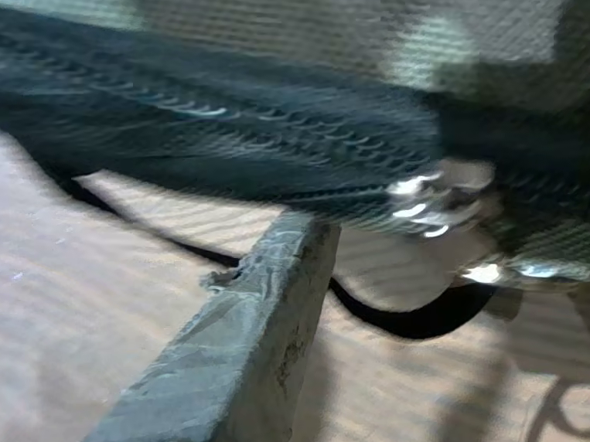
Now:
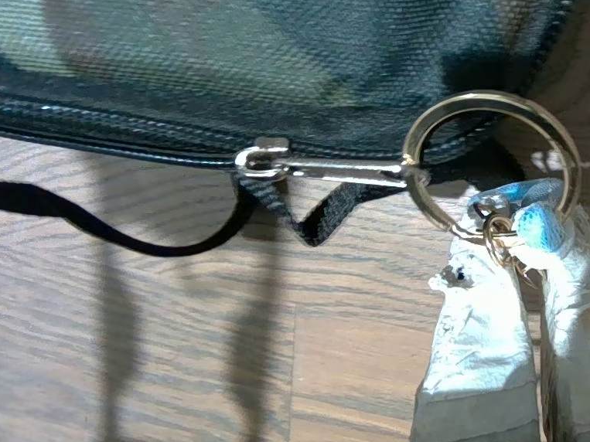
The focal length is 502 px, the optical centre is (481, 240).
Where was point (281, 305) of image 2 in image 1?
[509, 396]
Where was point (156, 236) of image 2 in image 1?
[373, 294]
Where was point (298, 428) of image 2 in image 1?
out of view
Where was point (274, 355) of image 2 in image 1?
out of view
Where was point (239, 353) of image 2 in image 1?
out of view
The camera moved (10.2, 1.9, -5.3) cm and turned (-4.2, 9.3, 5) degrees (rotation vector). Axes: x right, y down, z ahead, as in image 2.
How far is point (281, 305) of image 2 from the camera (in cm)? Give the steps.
Same point in image 1: (509, 396)
Lens distortion: small
Corrected for the turn = (509, 396) rotated by (4.2, -9.3, -5) degrees = (439, 357)
Parallax in x = 439 - 281 = 158 px
Pixels from centre = 439 - 481 = -42 px
Depth = (focal length * move right - pixels from centre * move ahead) / parallax = (502 * 10.2 - (-42) * (-5.3)) / 158 = (5120.4 - 222.6) / 158 = 4897.8 / 158 = 31.0 cm
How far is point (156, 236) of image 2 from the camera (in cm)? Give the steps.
Same point in image 1: (373, 294)
Lens distortion: small
Corrected for the turn = (373, 294) rotated by (4.2, -9.3, -5) degrees = (289, 272)
Parallax in x = 289 - 156 = 133 px
Pixels from centre = 289 - 481 = -192 px
Depth = (focal length * move right - pixels from centre * move ahead) / parallax = (502 * 10.2 - (-192) * (-5.3)) / 133 = (5120.4 - 1017.6) / 133 = 4102.8 / 133 = 30.8 cm
